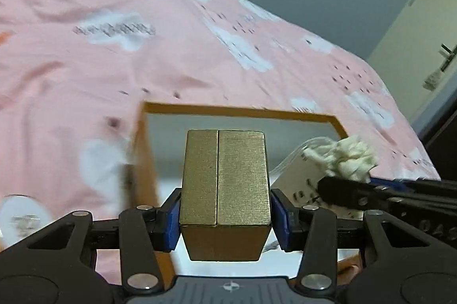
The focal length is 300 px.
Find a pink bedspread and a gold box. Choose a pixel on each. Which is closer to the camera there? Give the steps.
Pink bedspread: at (45, 44), depth ≈ 43.7 cm
Gold box: at (225, 210), depth ≈ 12.3 cm
Depths: 12.3 < 43.7
Closer to the camera: gold box
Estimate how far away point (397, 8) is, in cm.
223.1
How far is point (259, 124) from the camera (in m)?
0.40
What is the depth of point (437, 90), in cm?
184.8
